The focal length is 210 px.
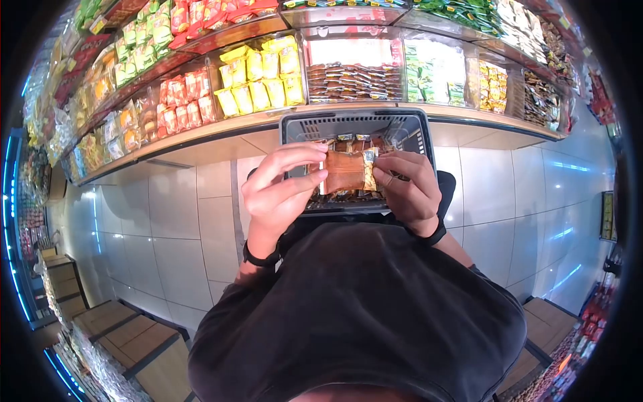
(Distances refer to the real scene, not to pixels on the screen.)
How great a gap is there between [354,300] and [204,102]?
2.279 feet

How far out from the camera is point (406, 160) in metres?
0.209

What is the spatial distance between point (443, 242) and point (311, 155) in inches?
11.21

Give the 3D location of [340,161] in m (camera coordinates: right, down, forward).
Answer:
(0.029, -0.046, 0.230)

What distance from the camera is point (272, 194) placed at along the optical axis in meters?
0.208

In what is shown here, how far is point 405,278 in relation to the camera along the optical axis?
0.233m

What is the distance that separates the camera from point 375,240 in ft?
1.161

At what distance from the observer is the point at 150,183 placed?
1.265 meters

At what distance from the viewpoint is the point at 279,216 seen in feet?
0.822

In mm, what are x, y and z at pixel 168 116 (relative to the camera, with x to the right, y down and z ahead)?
(-536, -311, 568)

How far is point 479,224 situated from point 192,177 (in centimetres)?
199.3

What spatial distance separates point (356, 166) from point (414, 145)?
1.786 feet

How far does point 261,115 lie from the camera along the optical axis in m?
0.596

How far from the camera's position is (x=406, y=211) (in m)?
0.252

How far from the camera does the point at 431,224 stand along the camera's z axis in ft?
0.999

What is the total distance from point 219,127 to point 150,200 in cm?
120.8

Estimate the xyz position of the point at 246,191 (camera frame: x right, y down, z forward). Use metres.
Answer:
(-0.076, -0.011, 0.218)

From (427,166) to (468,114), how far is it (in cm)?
60.9
